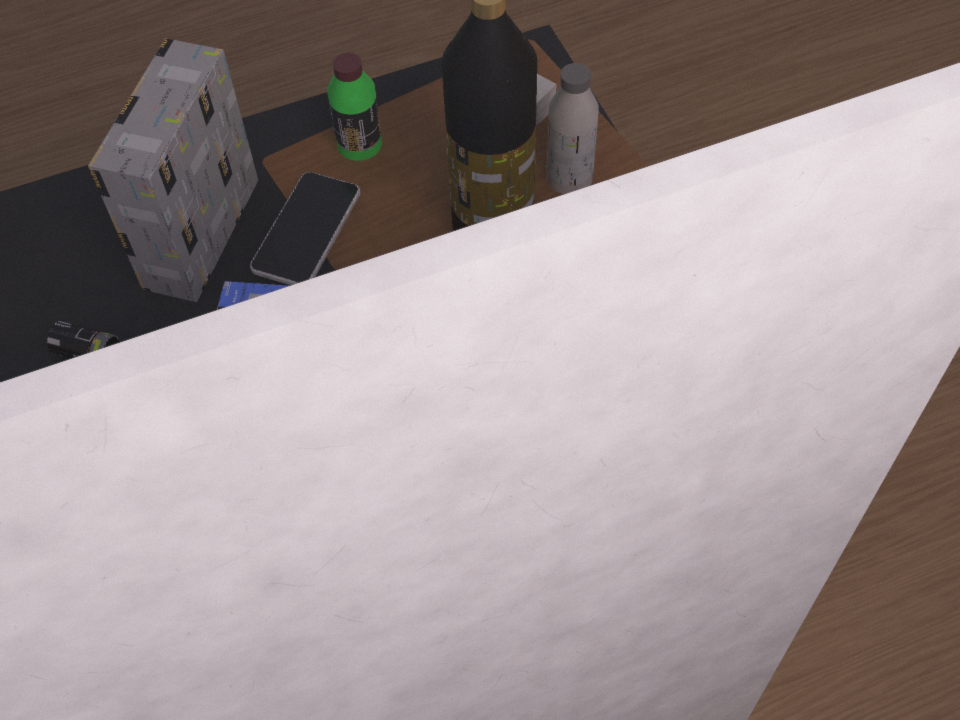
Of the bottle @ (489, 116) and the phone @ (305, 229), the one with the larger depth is the phone.
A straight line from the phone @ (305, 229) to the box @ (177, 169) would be 18 centimetres long.
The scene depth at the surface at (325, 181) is 133 centimetres.
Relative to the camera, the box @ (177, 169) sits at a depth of 115 centimetres.
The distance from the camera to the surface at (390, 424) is 66 centimetres.
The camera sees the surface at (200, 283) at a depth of 126 centimetres.
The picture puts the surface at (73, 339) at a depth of 120 centimetres.
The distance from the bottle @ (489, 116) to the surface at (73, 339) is 47 centimetres.
